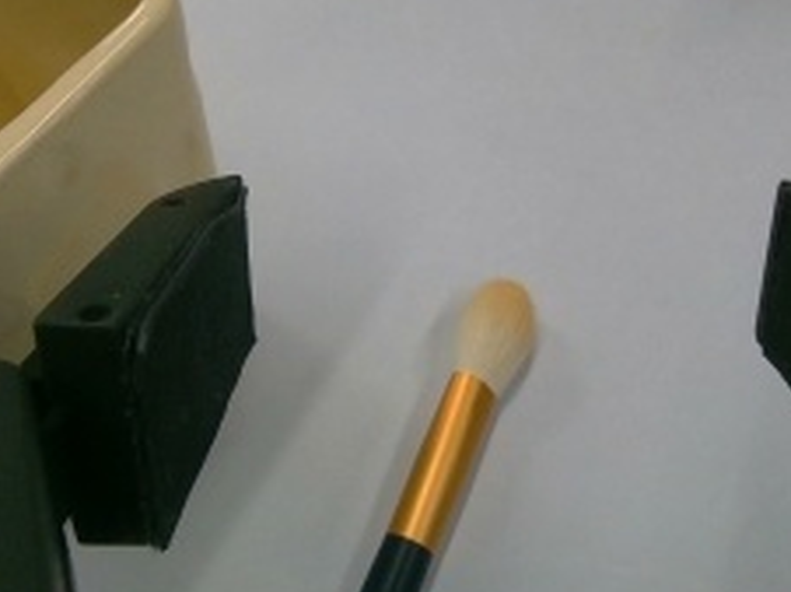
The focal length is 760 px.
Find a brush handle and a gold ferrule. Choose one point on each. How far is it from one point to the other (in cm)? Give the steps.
Brush handle: pixel (400, 562), depth ≈ 17.7 cm
Gold ferrule: pixel (470, 404), depth ≈ 20.2 cm
Difference across the image ≈ 3.6 cm
Depth difference = 20.2 - 17.7 = 2.5 cm
Total distance = √(difference across the image² + depth difference²) = √(3.6² + 2.5²) = 4.4 cm
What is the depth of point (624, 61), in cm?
31.8
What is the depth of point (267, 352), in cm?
21.9
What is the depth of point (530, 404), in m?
0.214
